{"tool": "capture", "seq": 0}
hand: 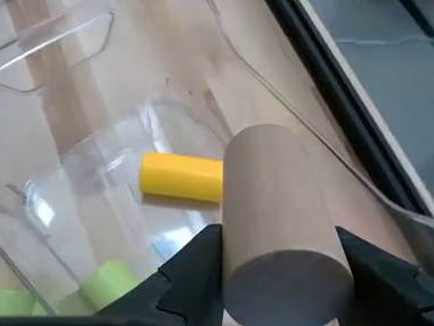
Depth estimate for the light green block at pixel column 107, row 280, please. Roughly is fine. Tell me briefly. 22 centimetres or so.
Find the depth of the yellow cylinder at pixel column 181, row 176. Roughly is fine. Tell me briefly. Roughly 25 centimetres.
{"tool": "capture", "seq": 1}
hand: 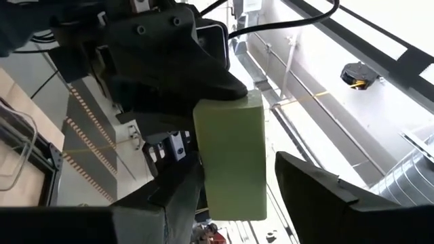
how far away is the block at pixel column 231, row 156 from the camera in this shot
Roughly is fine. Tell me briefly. About 10 centimetres from the camera.
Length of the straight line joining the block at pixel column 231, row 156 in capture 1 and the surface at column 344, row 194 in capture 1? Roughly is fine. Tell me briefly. Around 5 centimetres.
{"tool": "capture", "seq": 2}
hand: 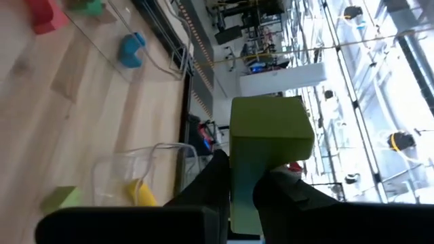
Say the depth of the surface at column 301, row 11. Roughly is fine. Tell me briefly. 449 centimetres or so.
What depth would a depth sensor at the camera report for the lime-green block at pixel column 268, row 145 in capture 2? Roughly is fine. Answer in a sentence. Its depth is about 8 centimetres.
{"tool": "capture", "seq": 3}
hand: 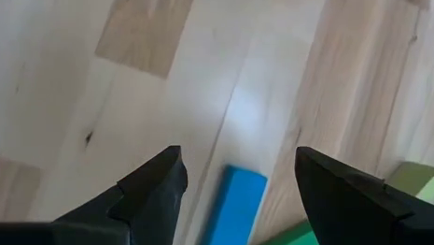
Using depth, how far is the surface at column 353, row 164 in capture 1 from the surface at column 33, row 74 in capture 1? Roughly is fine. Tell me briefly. Roughly 397 centimetres in a straight line.
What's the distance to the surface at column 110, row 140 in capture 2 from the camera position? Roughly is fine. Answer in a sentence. It's 37 centimetres away.
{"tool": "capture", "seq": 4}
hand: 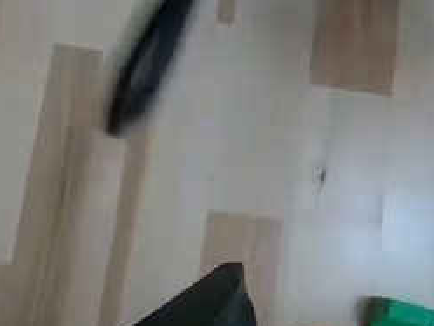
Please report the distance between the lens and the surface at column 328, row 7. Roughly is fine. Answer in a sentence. It's 31 centimetres away.
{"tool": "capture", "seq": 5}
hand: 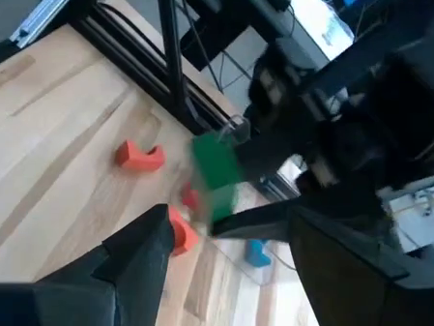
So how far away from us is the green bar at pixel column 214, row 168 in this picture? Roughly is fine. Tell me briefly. About 12 centimetres.
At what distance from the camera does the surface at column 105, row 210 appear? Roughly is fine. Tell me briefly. About 39 centimetres.
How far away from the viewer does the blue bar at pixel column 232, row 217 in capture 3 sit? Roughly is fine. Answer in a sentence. The depth is 19 centimetres.
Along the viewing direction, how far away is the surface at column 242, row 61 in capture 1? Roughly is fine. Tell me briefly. Roughly 468 centimetres from the viewpoint.
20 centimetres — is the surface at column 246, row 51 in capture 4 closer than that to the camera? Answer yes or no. no
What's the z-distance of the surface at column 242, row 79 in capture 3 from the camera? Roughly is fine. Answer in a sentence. It's roughly 20 centimetres from the lens.
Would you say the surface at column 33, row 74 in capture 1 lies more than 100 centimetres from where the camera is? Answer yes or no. yes
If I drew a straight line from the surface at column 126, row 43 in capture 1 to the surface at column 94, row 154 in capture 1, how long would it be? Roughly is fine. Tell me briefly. ~343 centimetres
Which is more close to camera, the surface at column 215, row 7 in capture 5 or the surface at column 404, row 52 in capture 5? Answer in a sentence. That's the surface at column 404, row 52 in capture 5.
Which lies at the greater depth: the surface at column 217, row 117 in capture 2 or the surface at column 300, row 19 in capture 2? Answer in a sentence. It would be the surface at column 300, row 19 in capture 2.
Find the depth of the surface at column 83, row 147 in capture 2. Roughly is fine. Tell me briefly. Close to 31 centimetres.
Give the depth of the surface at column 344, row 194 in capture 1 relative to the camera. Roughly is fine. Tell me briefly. Close to 6 centimetres.
